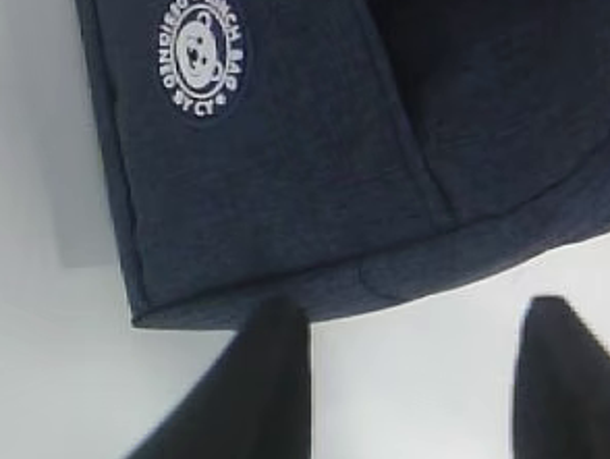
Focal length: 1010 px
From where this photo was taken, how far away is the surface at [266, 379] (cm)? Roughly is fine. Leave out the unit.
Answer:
10
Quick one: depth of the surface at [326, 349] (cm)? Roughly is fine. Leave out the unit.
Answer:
28
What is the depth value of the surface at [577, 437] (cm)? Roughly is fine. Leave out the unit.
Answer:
9
